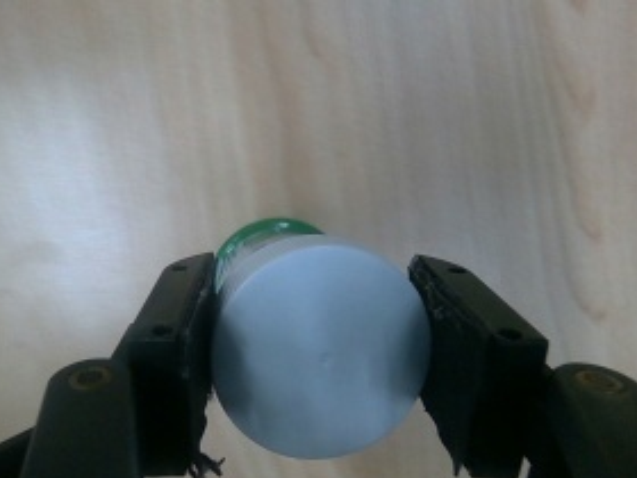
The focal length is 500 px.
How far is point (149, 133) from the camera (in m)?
0.172
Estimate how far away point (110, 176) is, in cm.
17.4
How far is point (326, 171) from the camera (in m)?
0.178
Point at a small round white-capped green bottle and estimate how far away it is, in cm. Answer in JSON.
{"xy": [317, 360], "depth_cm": 8.5}
